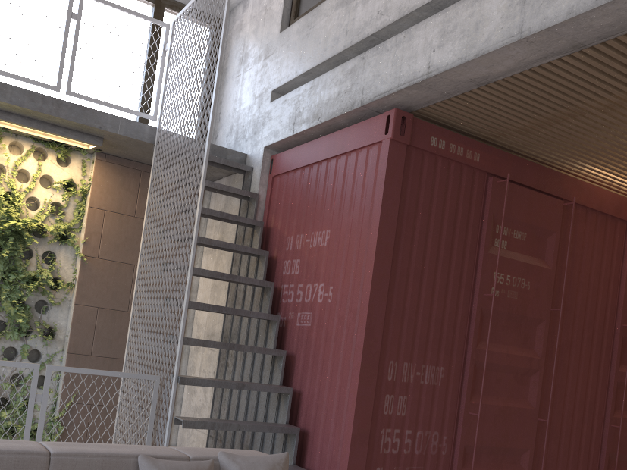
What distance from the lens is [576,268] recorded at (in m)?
6.10

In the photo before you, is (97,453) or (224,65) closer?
(97,453)

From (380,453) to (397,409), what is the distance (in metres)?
0.36

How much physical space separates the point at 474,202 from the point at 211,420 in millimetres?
2701

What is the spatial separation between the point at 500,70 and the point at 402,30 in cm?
111

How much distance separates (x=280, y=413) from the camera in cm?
536

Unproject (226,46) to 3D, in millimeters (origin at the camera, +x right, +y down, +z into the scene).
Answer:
(-1012, -2153, 8013)

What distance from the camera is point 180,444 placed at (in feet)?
23.0

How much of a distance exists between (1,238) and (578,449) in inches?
230

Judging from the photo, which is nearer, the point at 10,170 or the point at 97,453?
the point at 97,453

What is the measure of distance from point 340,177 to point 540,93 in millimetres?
1639

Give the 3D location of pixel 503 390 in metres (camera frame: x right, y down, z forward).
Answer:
(1.59, 1.30, 5.50)

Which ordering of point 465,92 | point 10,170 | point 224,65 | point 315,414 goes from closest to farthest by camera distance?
1. point 465,92
2. point 315,414
3. point 10,170
4. point 224,65

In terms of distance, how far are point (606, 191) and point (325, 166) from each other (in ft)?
8.75

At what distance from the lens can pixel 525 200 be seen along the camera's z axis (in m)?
5.73

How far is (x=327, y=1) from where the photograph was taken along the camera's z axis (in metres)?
6.09

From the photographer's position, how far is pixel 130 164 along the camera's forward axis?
23.3ft

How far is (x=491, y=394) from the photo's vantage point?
214 inches

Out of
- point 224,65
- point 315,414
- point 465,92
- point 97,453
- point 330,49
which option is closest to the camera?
point 97,453

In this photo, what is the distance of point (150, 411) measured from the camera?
16.2 ft

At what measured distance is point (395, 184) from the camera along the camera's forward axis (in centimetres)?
502

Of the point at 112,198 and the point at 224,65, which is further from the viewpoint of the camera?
the point at 224,65

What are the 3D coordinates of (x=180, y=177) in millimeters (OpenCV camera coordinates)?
(-1099, -464, 5549)
